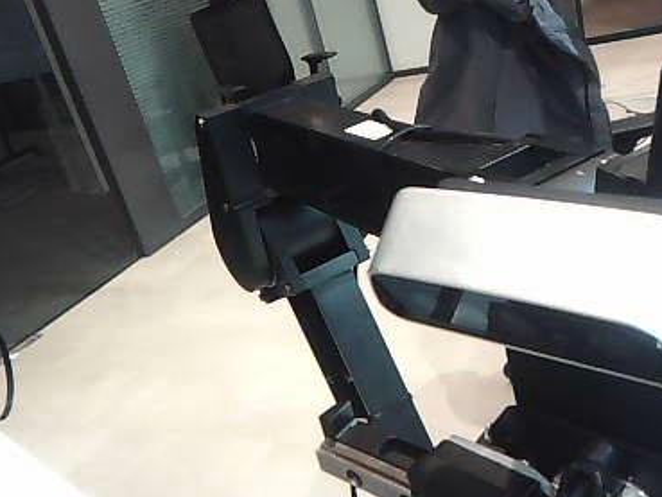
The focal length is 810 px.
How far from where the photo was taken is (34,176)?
3.743m

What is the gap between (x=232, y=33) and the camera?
3901 mm

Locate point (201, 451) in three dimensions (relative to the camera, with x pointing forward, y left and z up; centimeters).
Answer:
(240.1, 37.7, -59.3)

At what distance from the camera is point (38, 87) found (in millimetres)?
3735

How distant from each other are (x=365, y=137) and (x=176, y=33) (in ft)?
12.761

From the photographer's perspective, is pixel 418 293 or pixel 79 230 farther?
pixel 79 230

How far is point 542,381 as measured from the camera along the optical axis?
199 millimetres

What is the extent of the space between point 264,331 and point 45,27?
1695mm

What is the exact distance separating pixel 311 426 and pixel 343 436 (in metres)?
2.146

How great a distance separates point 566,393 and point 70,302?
389.0 cm

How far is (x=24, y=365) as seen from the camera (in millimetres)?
3310

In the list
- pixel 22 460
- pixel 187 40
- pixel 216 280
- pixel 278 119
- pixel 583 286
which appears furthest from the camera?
pixel 187 40

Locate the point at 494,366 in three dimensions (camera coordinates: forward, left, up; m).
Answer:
(2.344, -0.475, -0.345)

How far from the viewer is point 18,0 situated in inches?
142.28

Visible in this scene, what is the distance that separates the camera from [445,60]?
1.596 metres

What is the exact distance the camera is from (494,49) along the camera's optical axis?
59.35 inches

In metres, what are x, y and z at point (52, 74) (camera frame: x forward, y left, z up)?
(3.739, 1.231, 0.772)

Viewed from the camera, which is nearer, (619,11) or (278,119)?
(278,119)

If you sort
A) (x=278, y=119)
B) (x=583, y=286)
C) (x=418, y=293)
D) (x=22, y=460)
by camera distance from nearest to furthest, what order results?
1. (x=583, y=286)
2. (x=418, y=293)
3. (x=278, y=119)
4. (x=22, y=460)

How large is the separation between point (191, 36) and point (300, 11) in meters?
0.950

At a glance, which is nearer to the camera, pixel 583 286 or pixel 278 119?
pixel 583 286

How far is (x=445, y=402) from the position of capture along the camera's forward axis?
2247 millimetres

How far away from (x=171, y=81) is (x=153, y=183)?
1.702 feet
